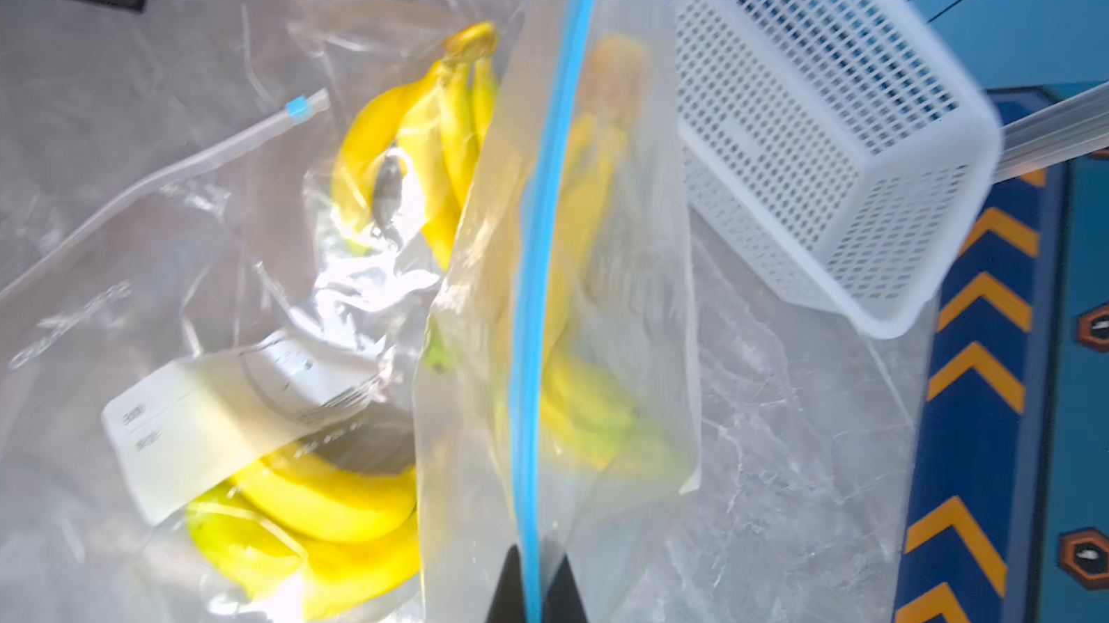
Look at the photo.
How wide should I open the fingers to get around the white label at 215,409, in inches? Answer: About 2.7 in.
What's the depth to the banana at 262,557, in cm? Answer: Depth: 25.5 cm.
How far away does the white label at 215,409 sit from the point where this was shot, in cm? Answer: Looks like 26.5 cm.
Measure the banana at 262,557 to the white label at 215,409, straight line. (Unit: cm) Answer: About 8.1 cm, straight-line.
